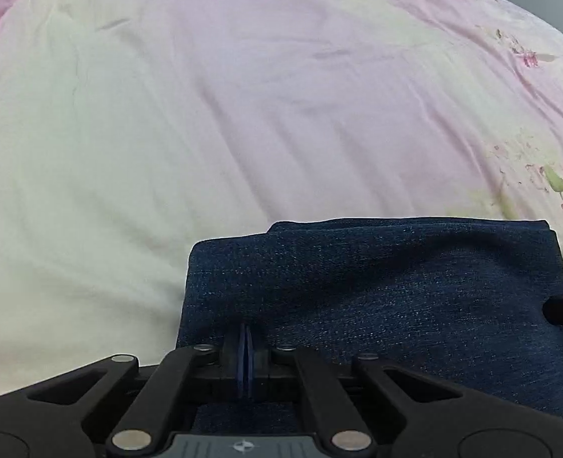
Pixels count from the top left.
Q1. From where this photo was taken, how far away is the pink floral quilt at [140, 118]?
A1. The camera is separated from the pink floral quilt at [140, 118] by 26.0 cm.

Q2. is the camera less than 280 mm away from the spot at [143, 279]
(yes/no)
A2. Yes

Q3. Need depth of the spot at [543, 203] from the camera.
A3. The camera is separated from the spot at [543, 203] by 27.9 cm.

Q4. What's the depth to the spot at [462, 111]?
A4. Measured from the camera, the spot at [462, 111] is 33.6 cm away.

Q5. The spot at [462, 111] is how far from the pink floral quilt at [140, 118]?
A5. The distance of the pink floral quilt at [140, 118] from the spot at [462, 111] is about 30.5 cm.

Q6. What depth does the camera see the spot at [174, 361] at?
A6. The range from the camera to the spot at [174, 361] is 9.2 cm.

